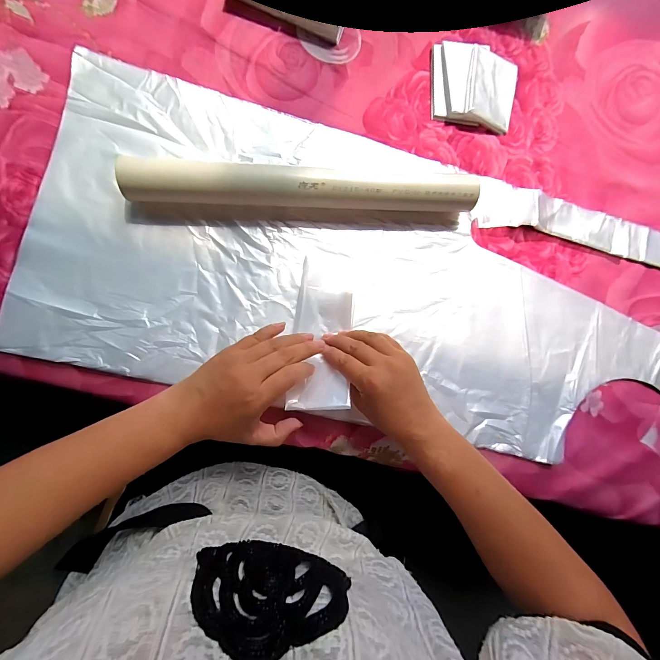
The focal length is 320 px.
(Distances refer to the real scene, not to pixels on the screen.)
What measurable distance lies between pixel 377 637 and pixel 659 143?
61.7cm

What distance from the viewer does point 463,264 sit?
36.7cm

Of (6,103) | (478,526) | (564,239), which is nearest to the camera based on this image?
(478,526)

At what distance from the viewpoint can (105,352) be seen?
31.4 cm

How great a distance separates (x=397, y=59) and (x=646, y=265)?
1.281 feet

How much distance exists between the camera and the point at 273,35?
1.143ft

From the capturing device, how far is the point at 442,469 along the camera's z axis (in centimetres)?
28.1

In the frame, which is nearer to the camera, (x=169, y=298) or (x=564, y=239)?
(x=169, y=298)

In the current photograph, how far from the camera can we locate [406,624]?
0.766 ft

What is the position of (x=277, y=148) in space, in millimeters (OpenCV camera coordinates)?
(-57, -196, 342)

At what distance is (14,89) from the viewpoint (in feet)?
1.011

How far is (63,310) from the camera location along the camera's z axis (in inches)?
12.13

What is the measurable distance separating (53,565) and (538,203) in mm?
631

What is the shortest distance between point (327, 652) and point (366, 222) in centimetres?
35.2

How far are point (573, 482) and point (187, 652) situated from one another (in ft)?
1.350

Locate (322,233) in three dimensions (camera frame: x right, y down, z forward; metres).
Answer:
(-0.009, -0.107, 0.350)

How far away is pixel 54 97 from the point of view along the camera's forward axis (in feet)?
1.025

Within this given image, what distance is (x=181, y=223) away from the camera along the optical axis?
329 mm

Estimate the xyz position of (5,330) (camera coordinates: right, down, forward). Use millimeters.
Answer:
(-307, 0, 300)

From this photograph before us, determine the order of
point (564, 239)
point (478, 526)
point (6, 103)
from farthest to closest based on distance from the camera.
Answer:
point (564, 239) → point (6, 103) → point (478, 526)

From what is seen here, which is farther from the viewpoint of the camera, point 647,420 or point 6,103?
point 647,420

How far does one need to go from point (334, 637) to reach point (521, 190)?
1.464 ft

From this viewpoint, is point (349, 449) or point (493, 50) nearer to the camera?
point (349, 449)
